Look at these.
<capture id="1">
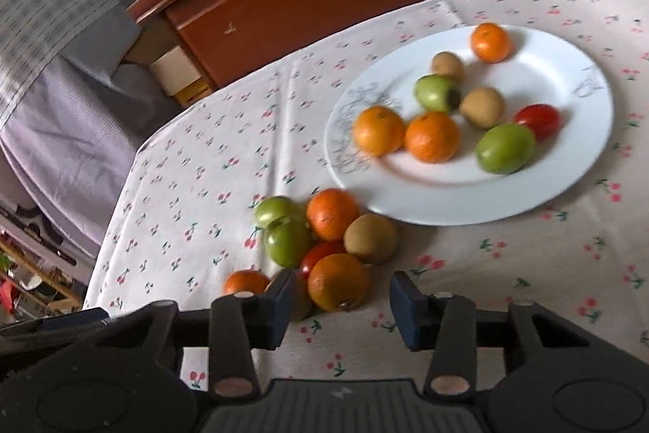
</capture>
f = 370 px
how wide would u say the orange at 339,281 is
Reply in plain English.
The estimated width of the orange at 339,281 is 3.1 cm.
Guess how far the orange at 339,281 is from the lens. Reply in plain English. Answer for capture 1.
The camera depth at the orange at 339,281 is 17.2 cm.
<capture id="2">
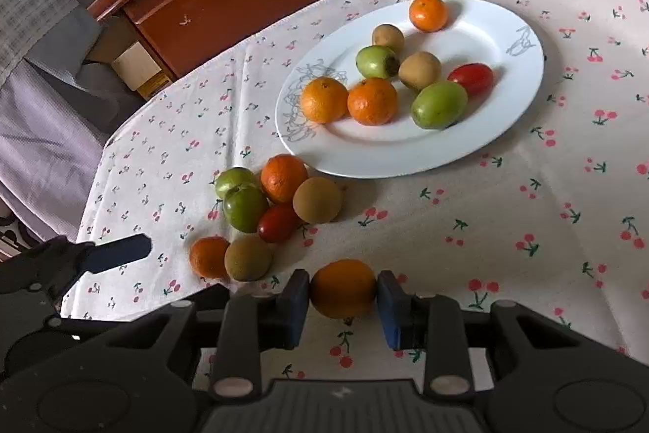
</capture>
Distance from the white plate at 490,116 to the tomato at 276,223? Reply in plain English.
A straight line from the tomato at 276,223 to the white plate at 490,116 would be 14.1 cm long.
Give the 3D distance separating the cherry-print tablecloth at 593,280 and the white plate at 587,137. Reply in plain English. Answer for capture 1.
The segment joining the cherry-print tablecloth at 593,280 and the white plate at 587,137 has a length of 8.4 cm.
